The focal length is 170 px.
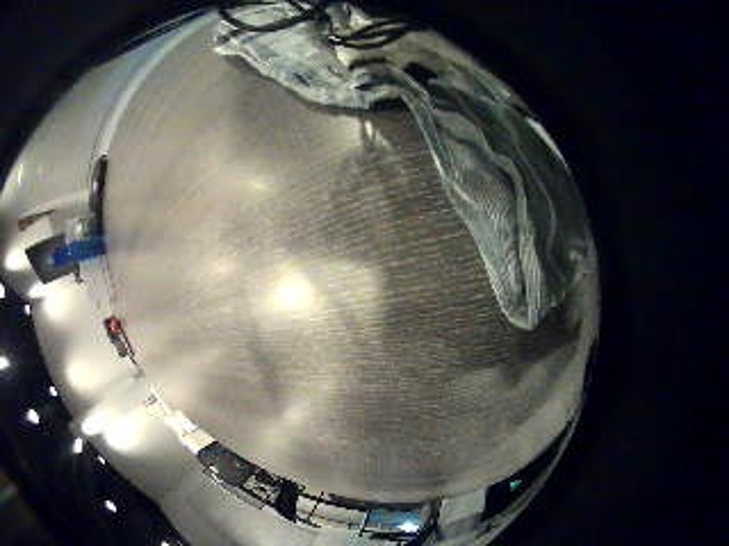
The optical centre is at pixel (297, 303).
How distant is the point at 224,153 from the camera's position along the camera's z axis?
66 millimetres

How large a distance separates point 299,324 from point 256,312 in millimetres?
26

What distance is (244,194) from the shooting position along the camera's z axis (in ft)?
0.228

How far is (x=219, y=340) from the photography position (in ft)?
0.385

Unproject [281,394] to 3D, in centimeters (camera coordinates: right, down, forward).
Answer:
(-1.0, 6.2, 10.5)

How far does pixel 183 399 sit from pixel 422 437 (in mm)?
379

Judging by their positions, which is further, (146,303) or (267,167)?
(146,303)

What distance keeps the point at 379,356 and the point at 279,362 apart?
55 mm

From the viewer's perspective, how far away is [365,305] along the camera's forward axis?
0.062 meters

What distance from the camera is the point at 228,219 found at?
0.257 ft

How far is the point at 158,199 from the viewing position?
10.7 cm

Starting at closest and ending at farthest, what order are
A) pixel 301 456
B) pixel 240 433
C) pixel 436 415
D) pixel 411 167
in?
pixel 411 167
pixel 436 415
pixel 301 456
pixel 240 433

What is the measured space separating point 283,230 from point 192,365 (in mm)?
179

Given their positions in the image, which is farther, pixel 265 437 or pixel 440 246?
pixel 265 437

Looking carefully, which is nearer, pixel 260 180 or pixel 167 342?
pixel 260 180

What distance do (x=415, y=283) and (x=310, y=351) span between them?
5.5cm

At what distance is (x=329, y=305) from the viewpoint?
6.9cm

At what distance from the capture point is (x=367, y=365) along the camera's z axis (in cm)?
6.9

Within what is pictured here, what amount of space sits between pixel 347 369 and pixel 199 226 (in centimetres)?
11.6

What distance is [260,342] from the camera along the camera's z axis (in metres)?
0.096

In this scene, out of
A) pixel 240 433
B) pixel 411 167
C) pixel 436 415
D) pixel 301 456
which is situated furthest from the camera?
pixel 240 433

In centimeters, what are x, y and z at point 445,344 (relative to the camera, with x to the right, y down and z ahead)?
(5.7, 1.6, 5.1)

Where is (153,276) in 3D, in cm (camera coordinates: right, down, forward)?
(-15.4, -2.8, 14.8)
